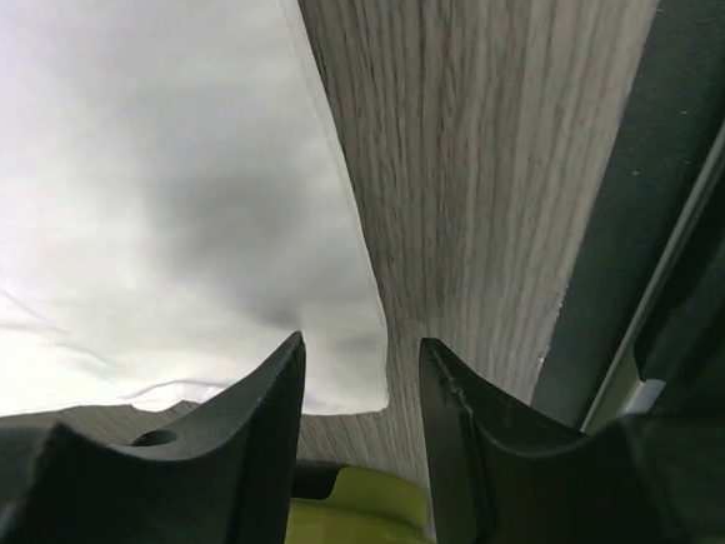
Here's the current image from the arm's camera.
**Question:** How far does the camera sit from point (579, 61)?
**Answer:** Estimated at 3.6 inches.

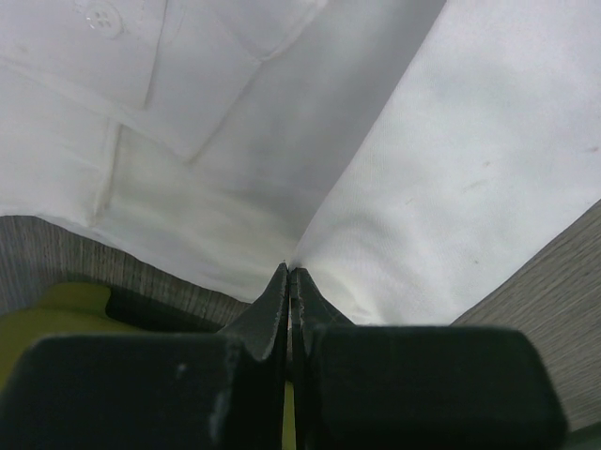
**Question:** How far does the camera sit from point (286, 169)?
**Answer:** Estimated at 5.8 inches.

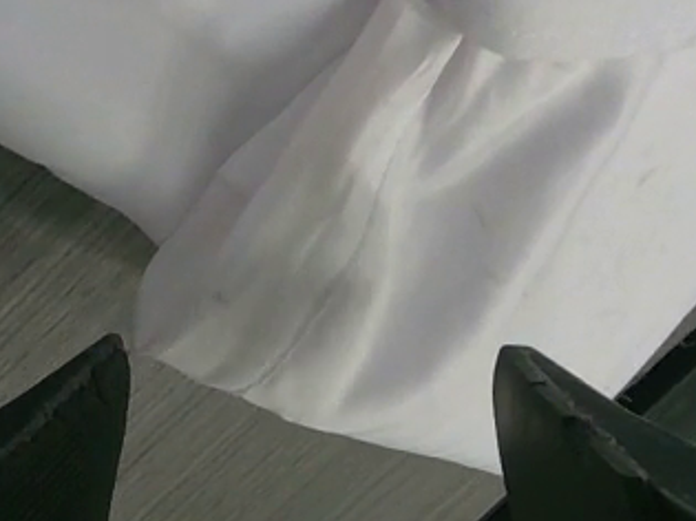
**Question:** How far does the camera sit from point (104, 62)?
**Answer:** Estimated at 4.7 inches.

